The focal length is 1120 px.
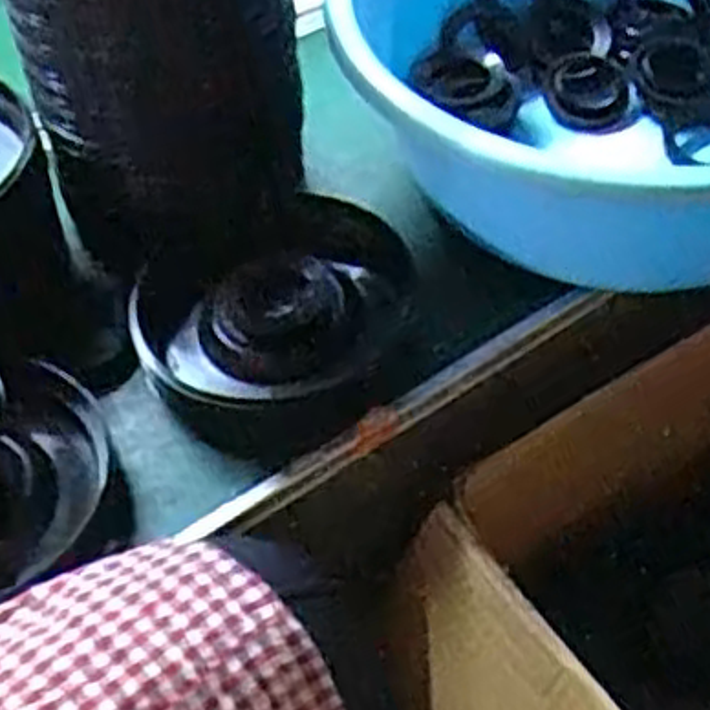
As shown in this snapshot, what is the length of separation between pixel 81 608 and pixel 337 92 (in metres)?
0.36

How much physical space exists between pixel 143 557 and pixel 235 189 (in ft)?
0.96

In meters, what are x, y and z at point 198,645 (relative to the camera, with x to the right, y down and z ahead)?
(-0.065, 0.121, 0.483)

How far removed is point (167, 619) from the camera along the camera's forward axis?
49.1cm

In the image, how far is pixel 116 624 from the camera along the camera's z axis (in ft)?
1.60

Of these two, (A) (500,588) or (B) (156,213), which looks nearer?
(A) (500,588)

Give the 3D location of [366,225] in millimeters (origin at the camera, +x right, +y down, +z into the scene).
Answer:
(7, -79, 681)

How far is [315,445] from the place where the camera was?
2.086 ft

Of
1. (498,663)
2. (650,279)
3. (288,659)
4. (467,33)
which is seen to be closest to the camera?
(288,659)

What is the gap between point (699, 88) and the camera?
77.4 cm

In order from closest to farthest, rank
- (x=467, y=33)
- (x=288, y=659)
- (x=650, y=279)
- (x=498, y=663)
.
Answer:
(x=288, y=659) < (x=498, y=663) < (x=650, y=279) < (x=467, y=33)

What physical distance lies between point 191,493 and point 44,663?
153mm

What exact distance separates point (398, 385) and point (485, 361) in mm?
58

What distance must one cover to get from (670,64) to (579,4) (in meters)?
0.09

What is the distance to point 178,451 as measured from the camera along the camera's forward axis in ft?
2.10

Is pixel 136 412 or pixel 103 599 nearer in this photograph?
pixel 103 599

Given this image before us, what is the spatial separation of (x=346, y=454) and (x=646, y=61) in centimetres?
38.1

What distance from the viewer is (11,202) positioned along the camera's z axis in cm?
68.7

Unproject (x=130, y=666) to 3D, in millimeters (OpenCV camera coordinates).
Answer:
(-91, 127, 473)

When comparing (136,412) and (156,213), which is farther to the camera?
(156,213)

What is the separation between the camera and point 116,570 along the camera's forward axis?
0.52 meters

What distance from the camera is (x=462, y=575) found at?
0.61 metres

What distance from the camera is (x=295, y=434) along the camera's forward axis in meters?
0.64
